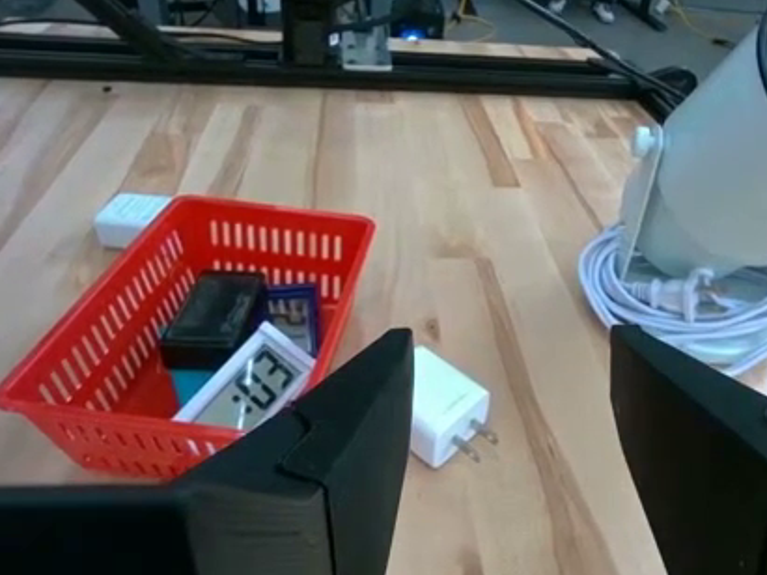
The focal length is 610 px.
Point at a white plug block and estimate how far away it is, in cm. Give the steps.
Pixel: (131, 211)
Edge pixels: (100, 242), (147, 194)
Apparent size = sqrt((147 - 100)^2 + (242 - 194)^2) = 67 px
Real size ≈ 4.1 cm
Depth = focal length * real size / apparent size = 610 * 4.1 / 67 = 37.3 cm
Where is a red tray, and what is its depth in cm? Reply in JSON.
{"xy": [86, 385], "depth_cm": 26.3}
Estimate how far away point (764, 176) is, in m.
0.269
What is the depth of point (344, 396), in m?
0.078
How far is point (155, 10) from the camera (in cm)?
149.3
